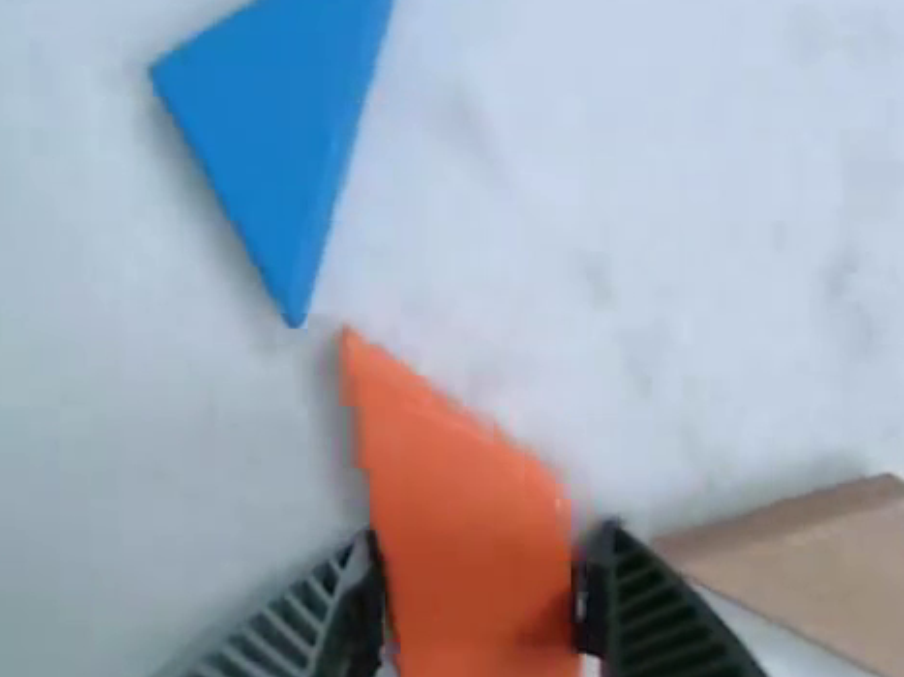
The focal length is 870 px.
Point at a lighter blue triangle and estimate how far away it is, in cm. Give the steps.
Pixel: (287, 107)
Edges: (151, 78), (354, 135)
Size in the image = sqrt((354 - 151)**2 + (135 - 78)**2) = 211 px
Actual size ~ 2.2 cm
Distance from the camera = focal length * actual size / size in the image = 870 * 2.2 / 211 = 9.1 cm
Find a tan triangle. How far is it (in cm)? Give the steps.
Pixel: (827, 569)
Edges: (794, 634), (874, 477)
Size in the image = sqrt((874 - 794)**2 + (634 - 477)**2) = 176 px
Actual size ~ 2.2 cm
Distance from the camera = focal length * actual size / size in the image = 870 * 2.2 / 176 = 10.9 cm
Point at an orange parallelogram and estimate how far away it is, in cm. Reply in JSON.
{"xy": [461, 503], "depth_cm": 10.7}
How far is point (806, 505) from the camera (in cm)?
11.2
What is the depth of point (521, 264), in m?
0.106
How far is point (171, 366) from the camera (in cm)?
11.0
